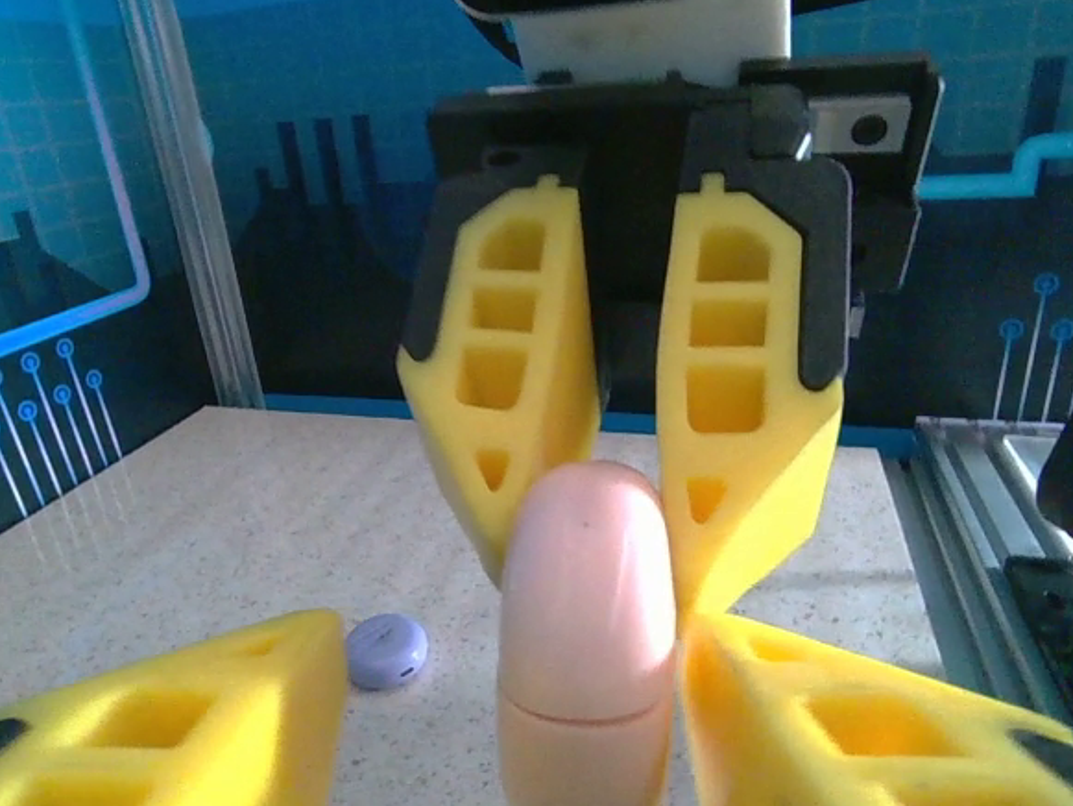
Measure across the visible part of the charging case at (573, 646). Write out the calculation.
Actual span ≈ 1.9 cm
Edges: (499, 646), (675, 646)
Span in pixels = 675 − 499 = 176 px
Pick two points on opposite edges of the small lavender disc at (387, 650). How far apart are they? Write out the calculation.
Actual span ≈ 4.4 cm
Edges: (387, 614), (387, 690)
Span in pixels = 690 − 614 = 76 px
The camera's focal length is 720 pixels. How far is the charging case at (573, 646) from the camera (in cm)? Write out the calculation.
Distance = focal length × actual span / span in pixels = 720 × 1.9 / 176 = 7.8 cm
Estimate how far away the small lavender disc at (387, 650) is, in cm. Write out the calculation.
Distance = focal length × actual span / span in pixels = 720 × 4.4 / 76 = 41.7 cm
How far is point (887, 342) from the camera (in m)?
0.629
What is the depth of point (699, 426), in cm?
10.7
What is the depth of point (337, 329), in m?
0.811
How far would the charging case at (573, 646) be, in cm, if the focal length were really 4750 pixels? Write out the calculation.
Distance = focal length × actual span / span in pixels = 4750 × 1.9 / 176 = 51.3 cm
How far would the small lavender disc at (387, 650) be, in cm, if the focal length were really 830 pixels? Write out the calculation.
Distance = focal length × actual span / span in pixels = 830 × 4.4 / 76 = 48.1 cm
